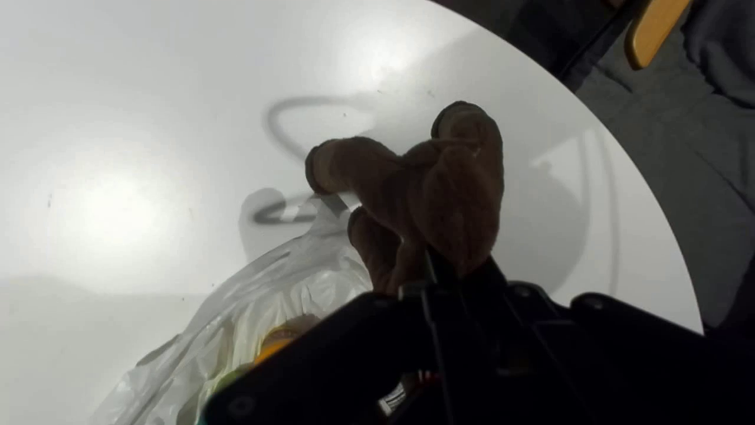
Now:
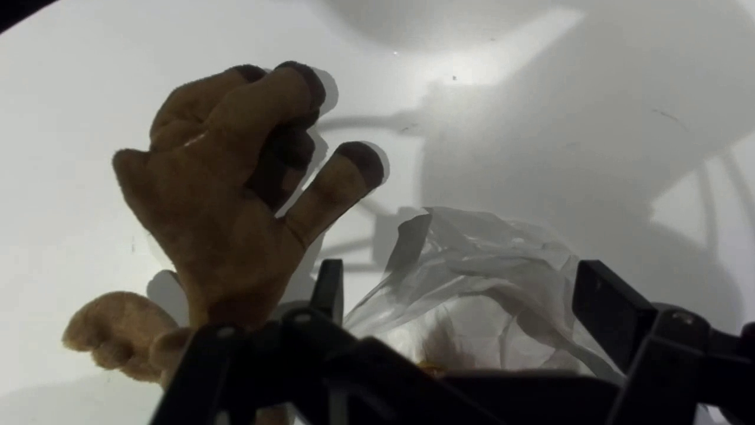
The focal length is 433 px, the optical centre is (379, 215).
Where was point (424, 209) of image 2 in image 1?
[309, 212]
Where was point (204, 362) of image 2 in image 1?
on the gripper
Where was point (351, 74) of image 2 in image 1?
[268, 96]
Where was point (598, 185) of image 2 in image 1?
hidden
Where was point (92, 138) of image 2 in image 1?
[26, 102]
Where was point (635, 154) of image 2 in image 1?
hidden
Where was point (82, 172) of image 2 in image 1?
[12, 130]
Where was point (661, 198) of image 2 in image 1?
hidden
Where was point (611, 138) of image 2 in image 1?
hidden
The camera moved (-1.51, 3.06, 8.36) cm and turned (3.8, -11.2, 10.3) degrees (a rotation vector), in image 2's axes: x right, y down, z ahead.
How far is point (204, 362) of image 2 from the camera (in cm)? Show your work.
In image 1: it moves with the camera, so can't triangulate
Estimated depth: about 9.6 cm
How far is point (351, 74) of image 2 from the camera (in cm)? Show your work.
In image 1: (268, 96)
Lens distortion: small
Corrected for the turn = (268, 96) rotated by (-3.8, 11.2, -10.3) degrees = (340, 143)
Disparity in y = 143 - 74 = 69 px
Pixels from centre = 143 - 215 = -72 px
Depth = (focal length * move down - pixels from centre * move ahead) / disparity = (433 * 3.06 - (-72) * 8.36) / 69 = (1324.98 - (-601.92)) / 69 = 1926.9 / 69 = 27.9 cm
